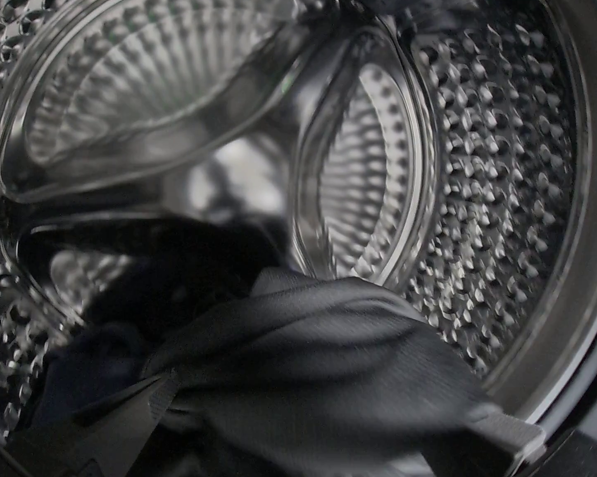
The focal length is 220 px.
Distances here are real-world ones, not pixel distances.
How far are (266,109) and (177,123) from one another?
0.066 metres

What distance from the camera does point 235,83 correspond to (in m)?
0.140

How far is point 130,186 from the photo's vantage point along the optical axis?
0.439 ft

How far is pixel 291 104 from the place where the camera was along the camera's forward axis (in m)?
0.159

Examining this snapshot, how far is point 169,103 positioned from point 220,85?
1.56 inches

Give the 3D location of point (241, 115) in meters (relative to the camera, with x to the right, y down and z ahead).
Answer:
(-0.040, -0.093, 0.147)

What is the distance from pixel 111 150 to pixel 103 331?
0.459ft

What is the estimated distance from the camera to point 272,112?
157mm

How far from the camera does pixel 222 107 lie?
0.141 m

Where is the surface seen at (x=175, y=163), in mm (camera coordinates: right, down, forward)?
(-89, -58, 141)

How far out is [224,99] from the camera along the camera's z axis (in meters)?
0.140

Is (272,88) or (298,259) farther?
(298,259)

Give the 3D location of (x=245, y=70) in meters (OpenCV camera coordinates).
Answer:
(-0.036, -0.130, 0.140)

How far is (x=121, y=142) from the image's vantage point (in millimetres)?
123

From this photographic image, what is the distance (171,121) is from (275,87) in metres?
0.082

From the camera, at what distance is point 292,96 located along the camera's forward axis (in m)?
0.158

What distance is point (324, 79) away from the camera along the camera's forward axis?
16.1 centimetres

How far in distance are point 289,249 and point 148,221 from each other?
0.414 feet

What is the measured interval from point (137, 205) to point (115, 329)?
0.331 feet
